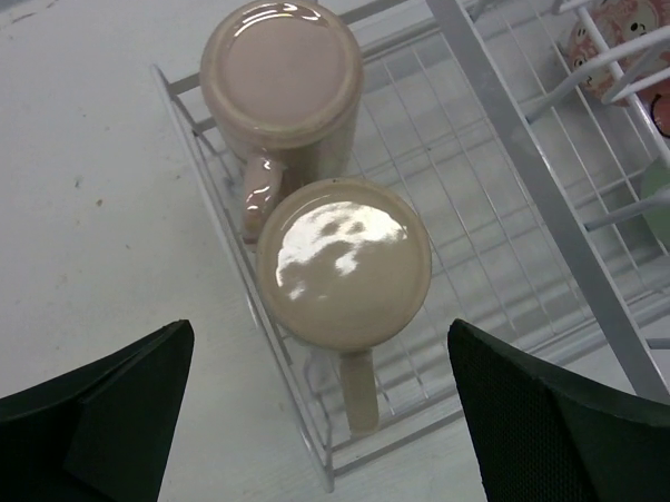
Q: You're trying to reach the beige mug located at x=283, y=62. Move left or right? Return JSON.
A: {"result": "left"}
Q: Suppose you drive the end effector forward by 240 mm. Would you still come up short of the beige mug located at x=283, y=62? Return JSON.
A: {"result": false}
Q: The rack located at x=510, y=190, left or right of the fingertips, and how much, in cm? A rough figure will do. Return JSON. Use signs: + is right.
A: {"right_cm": 16}
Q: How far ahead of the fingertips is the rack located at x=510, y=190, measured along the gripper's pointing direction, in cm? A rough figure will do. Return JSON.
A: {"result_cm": 21}
